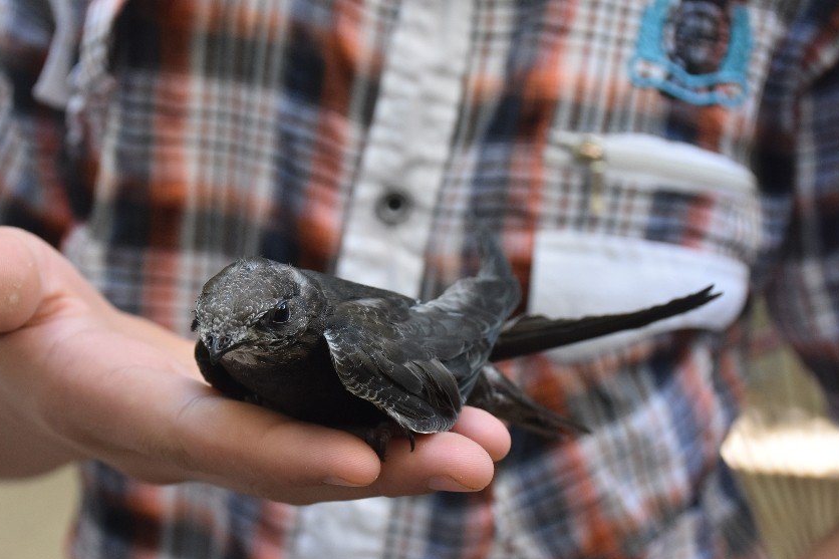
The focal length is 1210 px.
Physically, the white fabric trim @ (629,284) is about 3.2 inches in length.
Between the shirt pocket @ (625,367) and the bird @ (384,345), the one that lies farther from the camera is the shirt pocket.
The breadth of the bird @ (384,345) is about 2.1 inches.
In this image, the depth of the white fabric trim @ (629,284) is roughly 17.8 inches.
The distance of the shirt pocket @ (625,367) from the bird @ (384,345) is about 5.4 inches.
